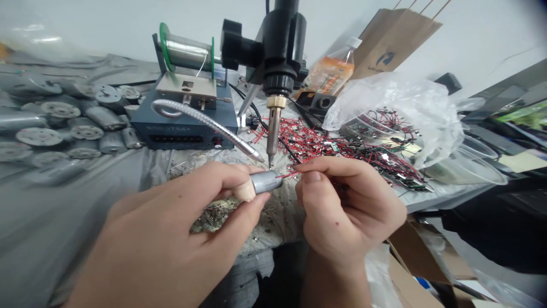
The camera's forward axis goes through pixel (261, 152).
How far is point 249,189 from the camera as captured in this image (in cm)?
9.6

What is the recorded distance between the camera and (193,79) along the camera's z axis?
0.658 ft

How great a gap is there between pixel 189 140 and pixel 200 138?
0.056 feet

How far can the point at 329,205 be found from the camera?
0.088 m

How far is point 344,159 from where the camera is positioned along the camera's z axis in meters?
0.100

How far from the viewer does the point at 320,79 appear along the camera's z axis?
0.380m

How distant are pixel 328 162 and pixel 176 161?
0.633ft

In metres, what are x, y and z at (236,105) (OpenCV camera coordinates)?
(-0.061, -0.154, 0.331)

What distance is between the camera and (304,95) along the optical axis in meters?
0.405

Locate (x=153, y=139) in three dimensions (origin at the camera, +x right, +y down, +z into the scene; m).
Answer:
(-0.136, -0.023, 0.170)

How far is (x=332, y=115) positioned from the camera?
298 mm

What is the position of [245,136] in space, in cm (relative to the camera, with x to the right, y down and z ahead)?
(-3.2, -4.3, 25.9)

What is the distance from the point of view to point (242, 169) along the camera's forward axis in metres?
0.117

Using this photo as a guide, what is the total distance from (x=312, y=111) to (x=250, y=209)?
0.361 m

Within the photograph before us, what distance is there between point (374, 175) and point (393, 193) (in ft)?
0.067

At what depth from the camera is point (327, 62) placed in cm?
34.4
